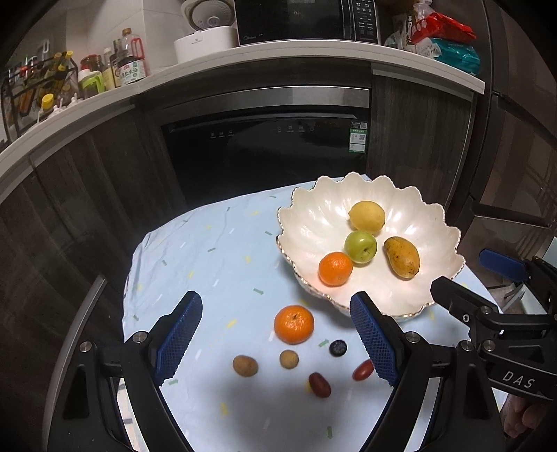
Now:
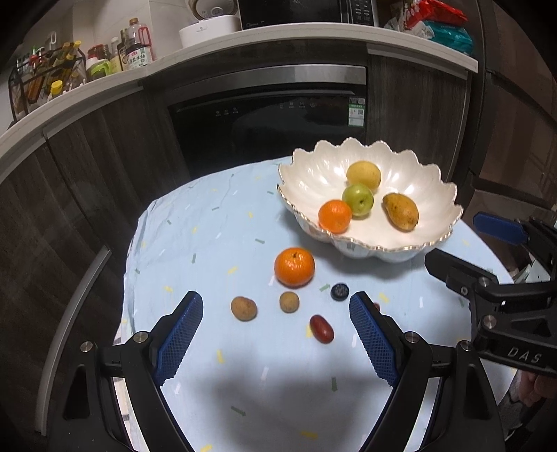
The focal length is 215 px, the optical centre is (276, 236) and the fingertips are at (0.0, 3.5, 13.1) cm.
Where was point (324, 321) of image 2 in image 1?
[322, 378]
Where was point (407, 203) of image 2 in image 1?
[409, 252]
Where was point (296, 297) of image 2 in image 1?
[295, 356]
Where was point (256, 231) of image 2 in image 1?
[254, 279]
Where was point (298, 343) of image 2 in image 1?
[298, 398]
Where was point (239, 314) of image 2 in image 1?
[241, 372]
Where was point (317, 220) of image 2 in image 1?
[317, 271]
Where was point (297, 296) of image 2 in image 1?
[296, 354]
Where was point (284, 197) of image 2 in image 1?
[283, 251]
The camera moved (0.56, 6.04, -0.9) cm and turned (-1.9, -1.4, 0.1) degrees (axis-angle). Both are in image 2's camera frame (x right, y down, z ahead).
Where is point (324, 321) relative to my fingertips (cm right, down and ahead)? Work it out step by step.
Match in image 1: (322, 378)
Lens distortion: too large to triangulate
Estimated depth ≈ 19.9 cm
Right of the camera ≈ 4.8 cm
Down from the camera ≈ 8.5 cm
From the fingertips = (right, down, depth) - fingertips = (4.8, 8.5, 19.9) - (0.0, 3.5, 13.1) = (4.8, 5.0, 6.8) cm
Between the fingers? no
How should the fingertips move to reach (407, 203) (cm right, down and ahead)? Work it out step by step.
Match in image 1: (409, 252)
Lens distortion: too large to triangulate
Estimated depth ≈ 26.3 cm
Right of the camera ≈ 18.9 cm
Down from the camera ≈ -4.7 cm
From the fingertips = (right, down, depth) - fingertips = (18.9, -4.7, 26.3) - (0.0, 3.5, 13.1) = (18.9, -8.2, 13.2) cm
Between the fingers? no
